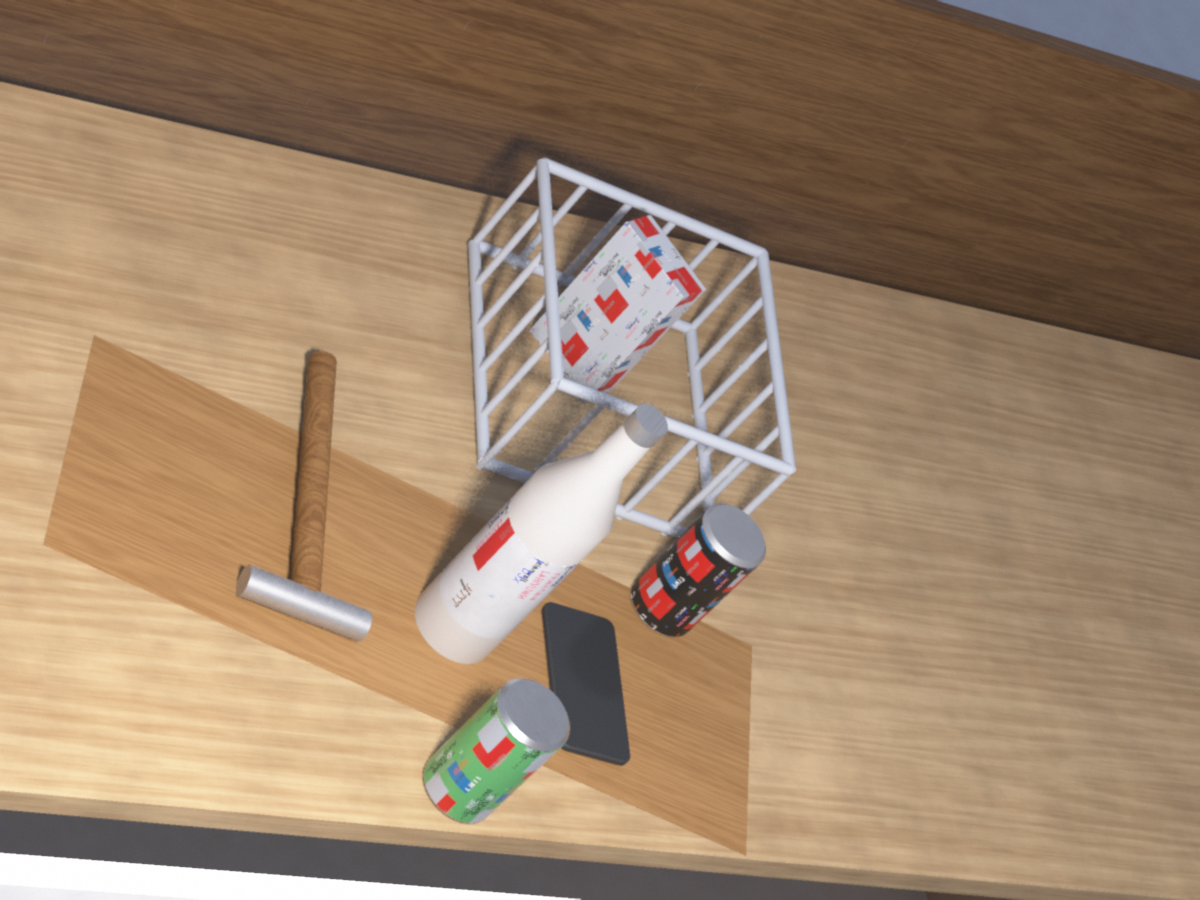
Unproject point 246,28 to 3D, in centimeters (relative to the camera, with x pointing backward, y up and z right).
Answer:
(-281.7, 37.9, -31.8)

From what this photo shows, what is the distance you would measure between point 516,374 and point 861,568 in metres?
0.434

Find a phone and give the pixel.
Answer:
(587, 682)

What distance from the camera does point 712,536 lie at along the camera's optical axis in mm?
2682

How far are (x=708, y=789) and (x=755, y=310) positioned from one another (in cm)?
49.3

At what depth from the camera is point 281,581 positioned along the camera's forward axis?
98.52 inches

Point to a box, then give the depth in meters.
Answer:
[621, 305], 2.827 meters

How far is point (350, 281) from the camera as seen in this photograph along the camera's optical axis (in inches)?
110.36

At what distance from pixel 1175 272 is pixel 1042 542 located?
0.489 m

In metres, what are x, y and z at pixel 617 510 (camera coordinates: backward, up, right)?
(-2.807, -0.054, 0.016)

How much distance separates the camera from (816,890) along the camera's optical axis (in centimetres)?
388.3

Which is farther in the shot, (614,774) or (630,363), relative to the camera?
(630,363)

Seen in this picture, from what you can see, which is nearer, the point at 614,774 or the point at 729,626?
the point at 614,774

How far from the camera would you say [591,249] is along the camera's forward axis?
2.930 metres

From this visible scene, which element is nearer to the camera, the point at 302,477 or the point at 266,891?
the point at 266,891

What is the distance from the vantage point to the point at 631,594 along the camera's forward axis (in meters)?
2.760

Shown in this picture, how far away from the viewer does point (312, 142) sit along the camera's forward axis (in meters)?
2.970

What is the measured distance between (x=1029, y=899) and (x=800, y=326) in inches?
24.90

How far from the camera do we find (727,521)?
2.703 m
